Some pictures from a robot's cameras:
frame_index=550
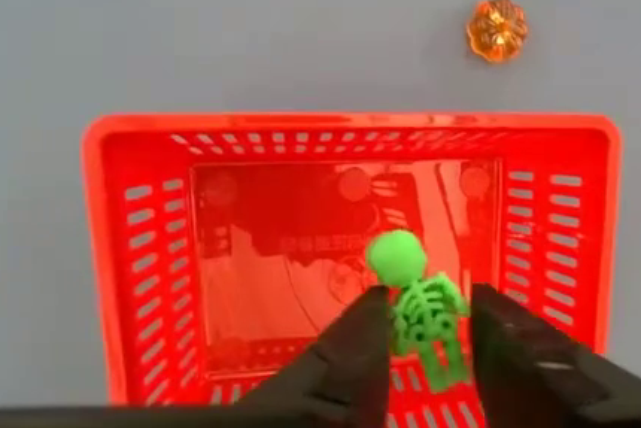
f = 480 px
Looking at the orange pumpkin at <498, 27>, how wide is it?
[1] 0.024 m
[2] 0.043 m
[1]

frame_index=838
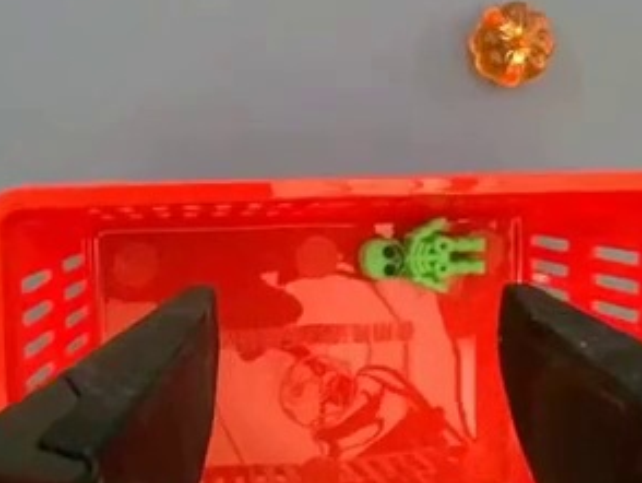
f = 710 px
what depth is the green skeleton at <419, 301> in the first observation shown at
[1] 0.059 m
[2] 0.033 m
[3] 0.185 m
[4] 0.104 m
[4]

